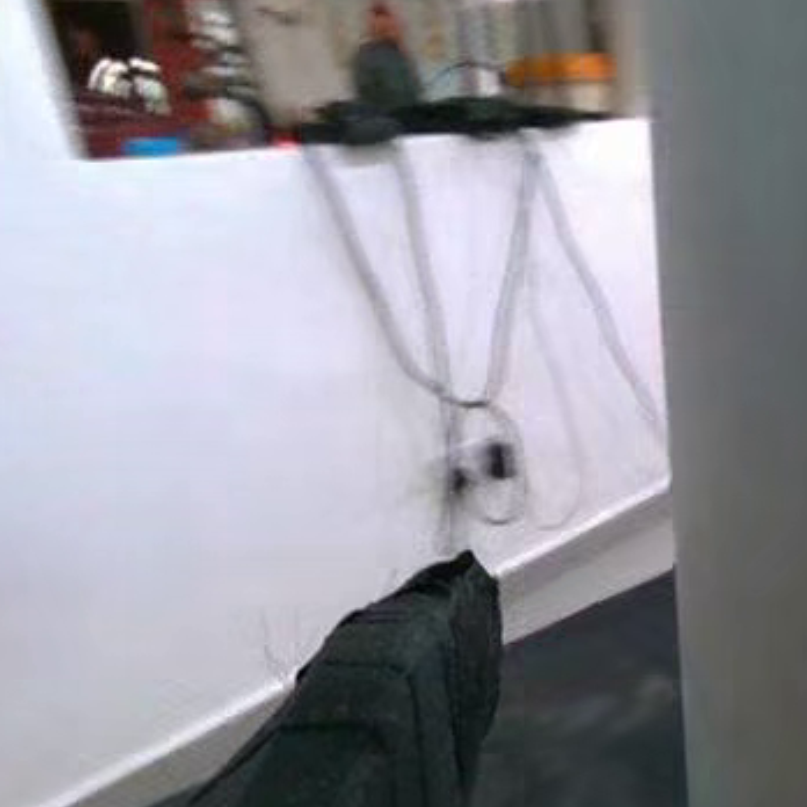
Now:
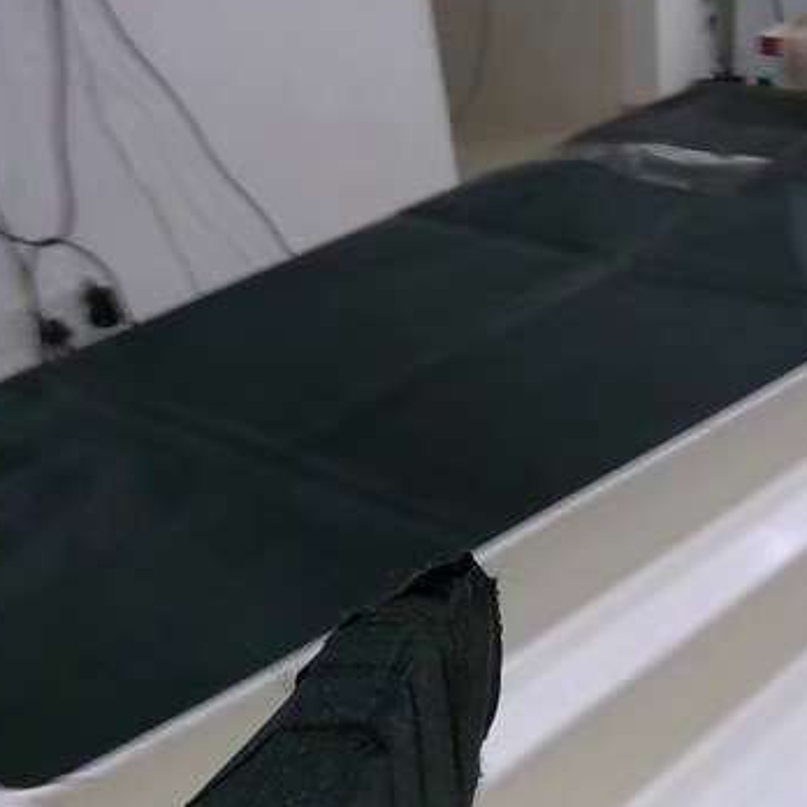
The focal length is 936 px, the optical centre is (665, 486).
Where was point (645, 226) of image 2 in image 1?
out of view
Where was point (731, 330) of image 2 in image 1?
out of view
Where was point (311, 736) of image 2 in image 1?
on the gripper
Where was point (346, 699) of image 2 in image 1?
on the gripper
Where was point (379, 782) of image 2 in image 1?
on the gripper
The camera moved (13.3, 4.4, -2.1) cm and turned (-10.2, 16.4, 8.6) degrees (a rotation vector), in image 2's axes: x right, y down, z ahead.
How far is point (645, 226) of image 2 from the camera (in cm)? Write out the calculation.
In image 1: out of view, so can't triangulate
Depth ≈ 48.3 cm
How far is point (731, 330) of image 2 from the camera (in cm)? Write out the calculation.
In image 1: out of view, so can't triangulate
Depth ≈ 37.5 cm
